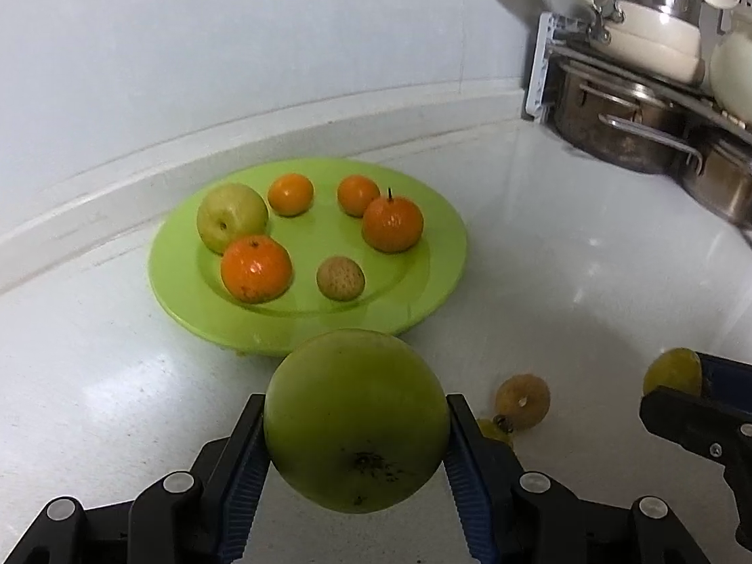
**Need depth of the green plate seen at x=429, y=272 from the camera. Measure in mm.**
260mm.

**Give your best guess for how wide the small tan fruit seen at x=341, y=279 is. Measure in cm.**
2.9cm.

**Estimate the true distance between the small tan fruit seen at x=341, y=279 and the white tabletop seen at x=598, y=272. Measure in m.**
0.204m.

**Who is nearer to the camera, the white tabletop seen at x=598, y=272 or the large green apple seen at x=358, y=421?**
The large green apple.

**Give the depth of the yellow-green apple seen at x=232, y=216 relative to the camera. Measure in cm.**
25.9cm.

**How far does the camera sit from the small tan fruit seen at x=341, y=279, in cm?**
24.2cm.

